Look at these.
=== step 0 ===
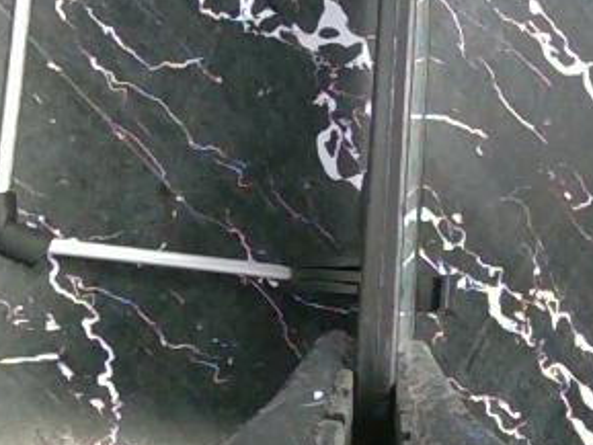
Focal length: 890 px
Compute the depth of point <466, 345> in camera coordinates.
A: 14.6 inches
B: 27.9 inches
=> A
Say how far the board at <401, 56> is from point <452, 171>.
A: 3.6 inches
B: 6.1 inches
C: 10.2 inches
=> C
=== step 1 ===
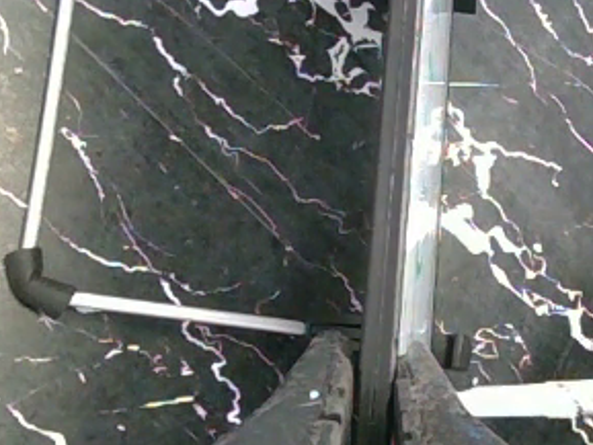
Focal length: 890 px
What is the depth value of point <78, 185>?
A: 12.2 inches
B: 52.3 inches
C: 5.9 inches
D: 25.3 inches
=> A
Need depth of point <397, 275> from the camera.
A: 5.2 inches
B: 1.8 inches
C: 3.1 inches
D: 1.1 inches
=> A
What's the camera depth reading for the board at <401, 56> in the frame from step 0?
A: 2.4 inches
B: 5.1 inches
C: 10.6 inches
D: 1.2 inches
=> B
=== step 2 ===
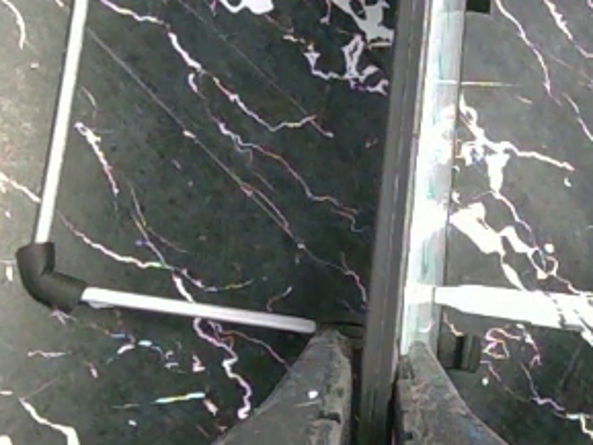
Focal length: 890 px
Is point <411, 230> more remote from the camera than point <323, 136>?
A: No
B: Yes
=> A
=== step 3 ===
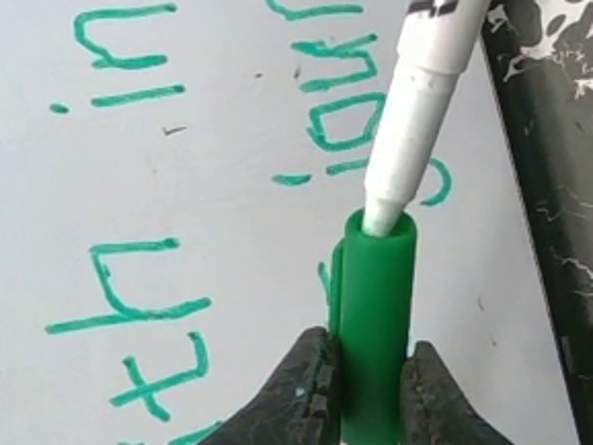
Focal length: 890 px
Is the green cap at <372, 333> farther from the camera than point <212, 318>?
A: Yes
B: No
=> B
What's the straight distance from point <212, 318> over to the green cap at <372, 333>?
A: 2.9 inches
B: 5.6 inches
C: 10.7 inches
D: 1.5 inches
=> B
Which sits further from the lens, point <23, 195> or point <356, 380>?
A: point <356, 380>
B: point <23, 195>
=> B
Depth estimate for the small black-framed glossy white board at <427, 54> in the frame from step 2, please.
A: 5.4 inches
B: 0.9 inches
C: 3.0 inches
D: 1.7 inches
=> A
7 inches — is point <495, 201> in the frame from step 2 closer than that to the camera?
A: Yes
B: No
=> B
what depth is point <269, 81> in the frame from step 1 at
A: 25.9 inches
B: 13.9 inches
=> B
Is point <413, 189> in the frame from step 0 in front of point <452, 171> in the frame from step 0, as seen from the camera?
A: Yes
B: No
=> A
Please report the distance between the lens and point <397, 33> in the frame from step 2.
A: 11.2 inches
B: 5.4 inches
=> B
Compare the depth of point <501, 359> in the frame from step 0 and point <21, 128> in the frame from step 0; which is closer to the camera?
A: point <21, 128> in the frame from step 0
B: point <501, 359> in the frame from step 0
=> A
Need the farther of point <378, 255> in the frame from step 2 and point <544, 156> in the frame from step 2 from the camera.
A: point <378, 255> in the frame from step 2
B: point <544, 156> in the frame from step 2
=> B
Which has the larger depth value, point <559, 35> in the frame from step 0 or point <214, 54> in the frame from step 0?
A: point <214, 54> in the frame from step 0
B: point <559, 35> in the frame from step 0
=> B
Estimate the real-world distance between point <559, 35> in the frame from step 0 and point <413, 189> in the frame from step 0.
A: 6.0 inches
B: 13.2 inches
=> B
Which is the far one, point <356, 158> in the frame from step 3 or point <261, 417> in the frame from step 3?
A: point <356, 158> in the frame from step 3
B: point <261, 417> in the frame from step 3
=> A
